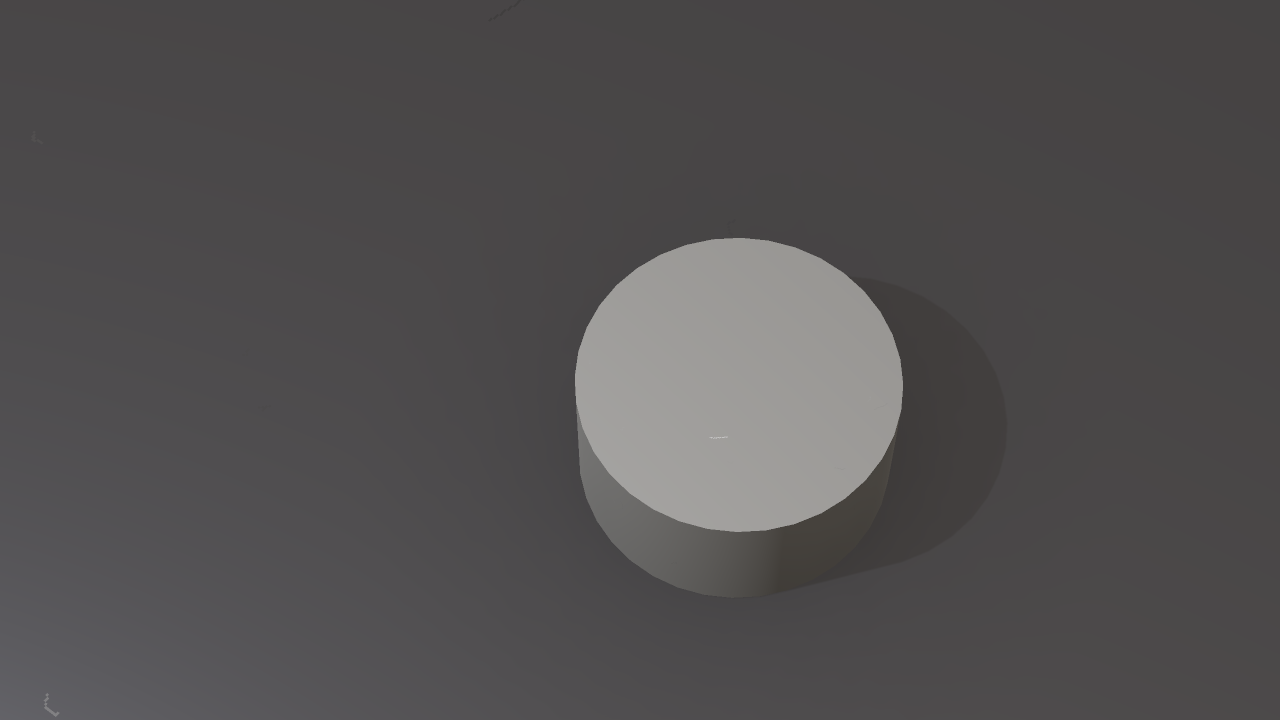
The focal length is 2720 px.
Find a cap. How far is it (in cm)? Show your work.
Pixel: (737, 416)
Edge pixels: (739, 238), (739, 597)
Size in pixels = 597 - 238 = 359 px
Actual size ≈ 5.9 cm
Depth = focal length * actual size / size in pixels = 2720 * 5.9 / 359 = 44.7 cm
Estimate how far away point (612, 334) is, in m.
0.438
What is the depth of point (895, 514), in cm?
45.4
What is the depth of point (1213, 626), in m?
0.444
